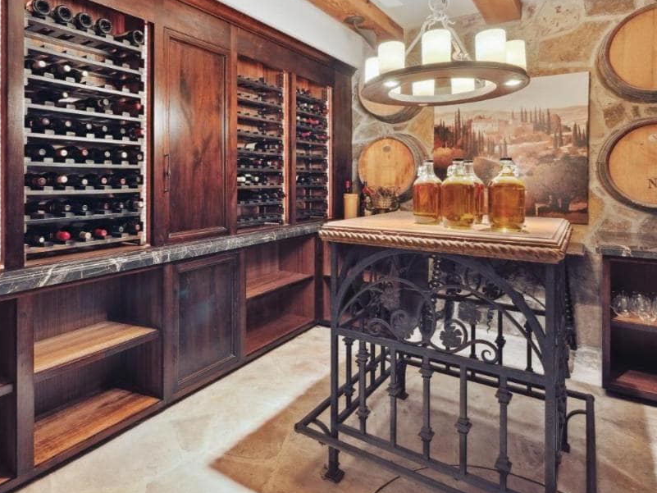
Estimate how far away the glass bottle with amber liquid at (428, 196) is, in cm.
206.6
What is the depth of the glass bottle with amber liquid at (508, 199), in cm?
175.4
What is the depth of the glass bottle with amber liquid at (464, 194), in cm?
186.4
